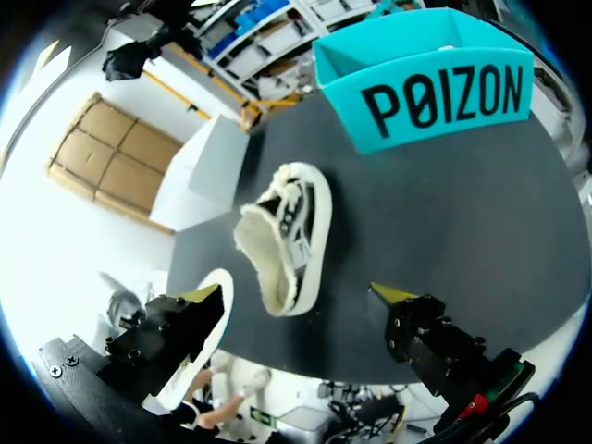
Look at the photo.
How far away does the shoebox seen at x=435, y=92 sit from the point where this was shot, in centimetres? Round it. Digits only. 18
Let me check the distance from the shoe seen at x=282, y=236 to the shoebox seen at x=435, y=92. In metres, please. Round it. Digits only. 0.29
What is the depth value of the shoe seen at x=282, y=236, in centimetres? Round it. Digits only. 24
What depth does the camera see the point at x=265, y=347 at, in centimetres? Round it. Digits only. 29
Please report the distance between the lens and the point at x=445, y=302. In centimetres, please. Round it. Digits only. 17
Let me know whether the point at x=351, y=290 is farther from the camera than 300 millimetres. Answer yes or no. no
